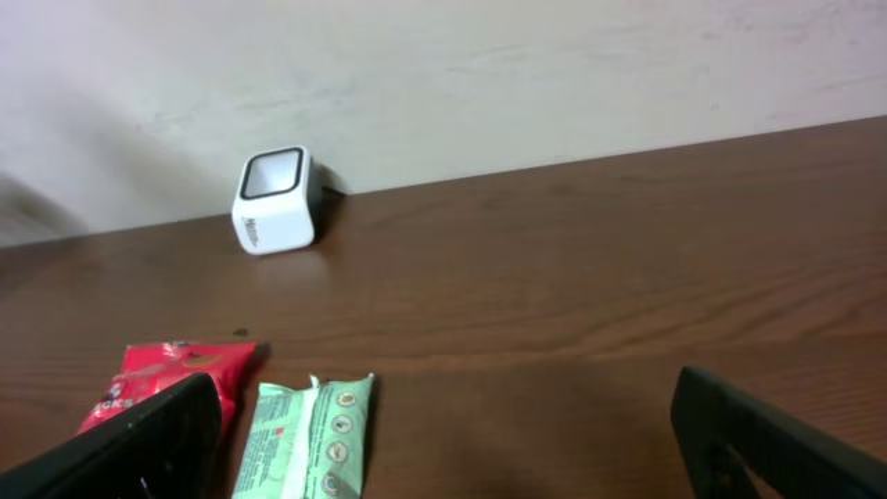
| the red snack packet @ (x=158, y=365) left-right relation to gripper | left |
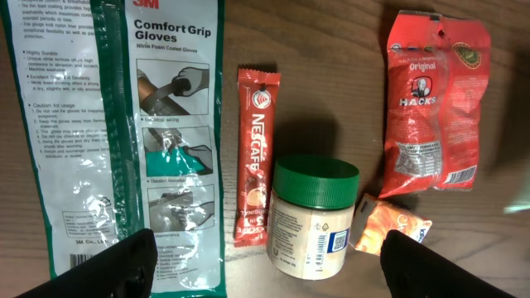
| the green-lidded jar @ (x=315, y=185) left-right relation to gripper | right |
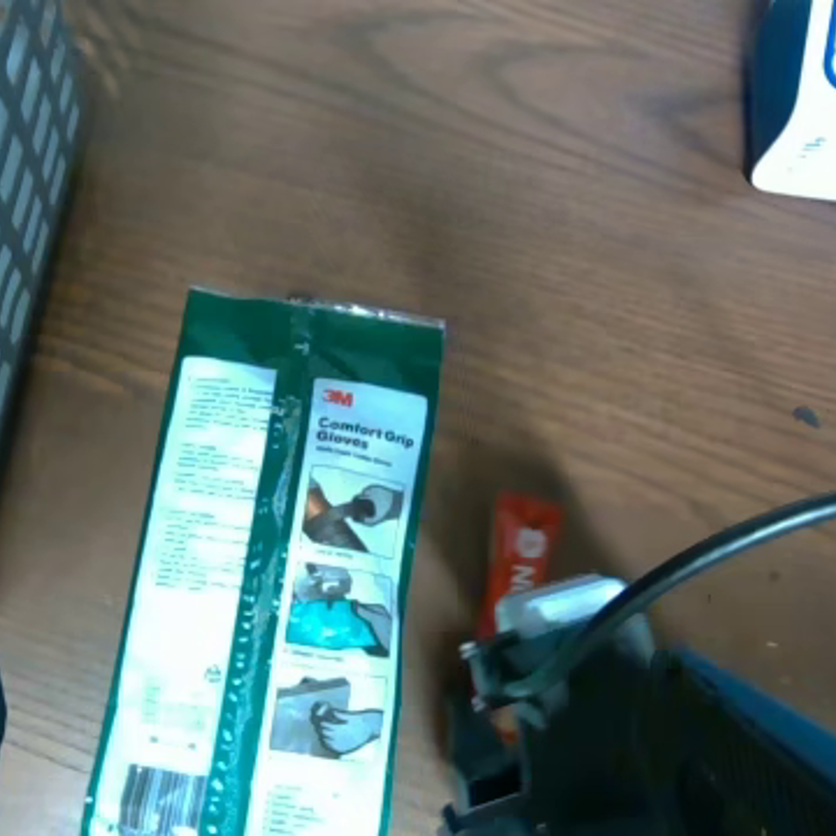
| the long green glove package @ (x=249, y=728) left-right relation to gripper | left |
